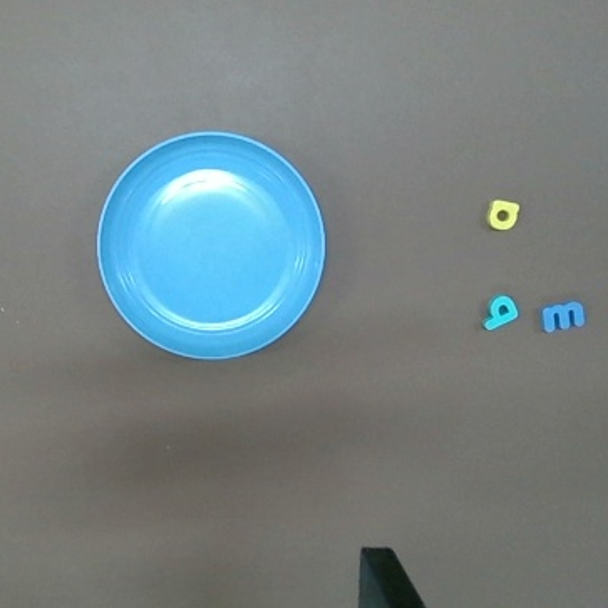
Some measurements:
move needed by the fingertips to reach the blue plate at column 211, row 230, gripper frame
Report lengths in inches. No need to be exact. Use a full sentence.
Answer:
From the current fingertip position, the blue plate at column 211, row 230 is reached by moving 0 in right, 4 in up and 17 in forward.
